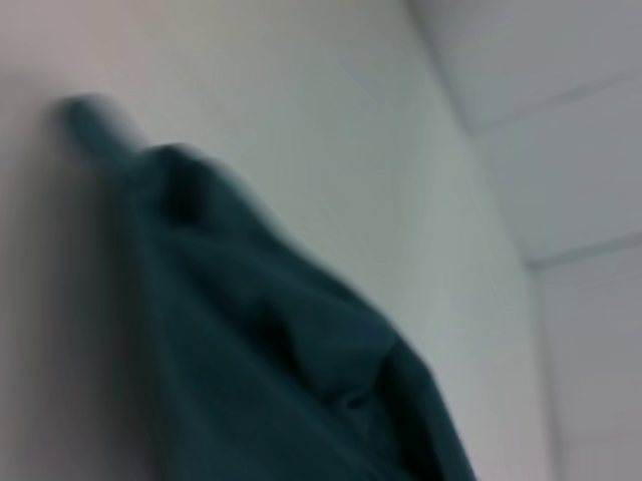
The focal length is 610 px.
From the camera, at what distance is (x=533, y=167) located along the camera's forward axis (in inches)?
31.33

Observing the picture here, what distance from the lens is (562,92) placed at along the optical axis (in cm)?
71.7

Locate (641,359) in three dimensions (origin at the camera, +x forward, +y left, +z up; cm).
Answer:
(79.2, -42.0, -14.8)

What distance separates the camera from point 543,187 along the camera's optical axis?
81.7 centimetres

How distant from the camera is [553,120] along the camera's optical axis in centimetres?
74.5

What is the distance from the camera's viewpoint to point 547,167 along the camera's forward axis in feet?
2.605

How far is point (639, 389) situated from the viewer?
773 mm

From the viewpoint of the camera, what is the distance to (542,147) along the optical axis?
773 mm

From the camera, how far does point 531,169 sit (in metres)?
0.798

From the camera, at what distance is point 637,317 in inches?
32.43
